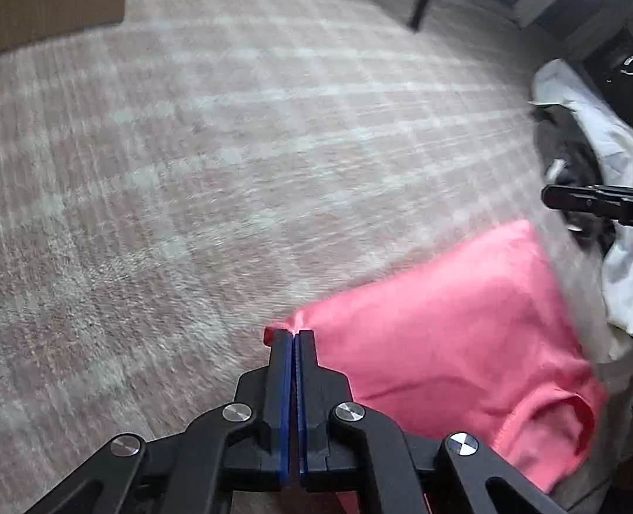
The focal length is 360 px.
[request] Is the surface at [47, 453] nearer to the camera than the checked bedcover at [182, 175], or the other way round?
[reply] The surface at [47, 453].
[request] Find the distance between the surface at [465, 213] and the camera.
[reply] I'd estimate 25.8 cm.
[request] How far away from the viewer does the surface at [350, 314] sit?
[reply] About 16.4 cm.
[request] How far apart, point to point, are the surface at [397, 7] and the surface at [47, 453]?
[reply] I get 49.0 cm.
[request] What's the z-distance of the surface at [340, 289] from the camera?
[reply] Looks like 18.7 cm.
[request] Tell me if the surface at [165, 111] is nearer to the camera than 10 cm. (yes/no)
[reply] No
